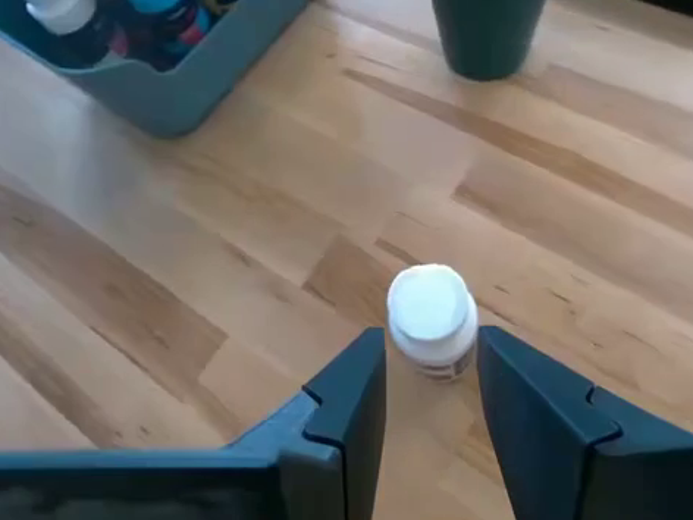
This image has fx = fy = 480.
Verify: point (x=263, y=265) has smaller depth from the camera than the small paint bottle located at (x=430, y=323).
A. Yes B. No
B
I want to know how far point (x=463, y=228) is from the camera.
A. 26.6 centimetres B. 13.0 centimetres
A
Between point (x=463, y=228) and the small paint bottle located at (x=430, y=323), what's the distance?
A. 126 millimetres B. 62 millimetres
A
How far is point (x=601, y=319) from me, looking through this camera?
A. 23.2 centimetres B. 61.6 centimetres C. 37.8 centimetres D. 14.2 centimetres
A
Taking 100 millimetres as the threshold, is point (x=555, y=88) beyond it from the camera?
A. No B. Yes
B
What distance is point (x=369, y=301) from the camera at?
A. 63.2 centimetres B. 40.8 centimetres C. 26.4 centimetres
C
